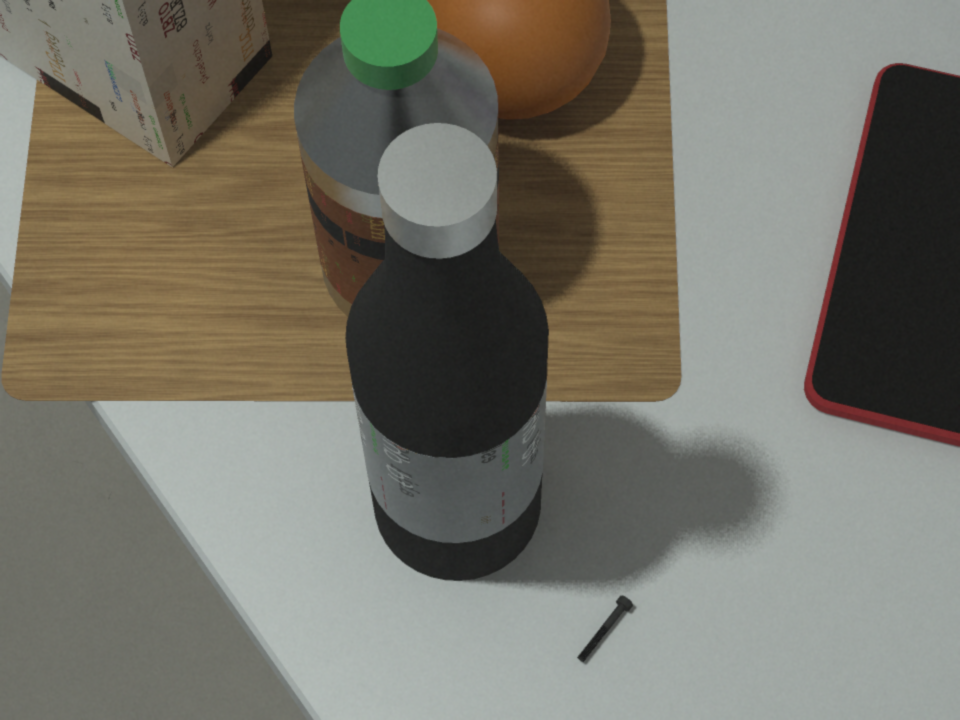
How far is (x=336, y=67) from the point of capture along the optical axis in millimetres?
629

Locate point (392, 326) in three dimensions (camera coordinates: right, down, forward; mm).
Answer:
(-24, -9, 547)

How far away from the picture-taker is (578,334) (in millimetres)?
733

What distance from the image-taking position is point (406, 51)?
1.981ft

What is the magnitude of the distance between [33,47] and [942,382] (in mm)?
364

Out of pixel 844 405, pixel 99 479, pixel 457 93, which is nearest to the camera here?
pixel 457 93

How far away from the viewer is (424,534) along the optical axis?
2.146ft

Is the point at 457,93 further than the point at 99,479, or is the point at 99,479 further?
the point at 99,479

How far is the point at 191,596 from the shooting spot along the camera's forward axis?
1377 mm

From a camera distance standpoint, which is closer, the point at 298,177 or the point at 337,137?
the point at 337,137

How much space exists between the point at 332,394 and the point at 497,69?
133mm

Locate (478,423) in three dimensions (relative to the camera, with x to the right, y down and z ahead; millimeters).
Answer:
(0, 18, 569)

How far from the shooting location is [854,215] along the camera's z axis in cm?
74.3

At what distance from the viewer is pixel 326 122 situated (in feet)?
2.079

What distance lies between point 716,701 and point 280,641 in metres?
0.152

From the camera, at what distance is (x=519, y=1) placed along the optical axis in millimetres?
715

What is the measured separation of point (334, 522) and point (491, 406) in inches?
6.07
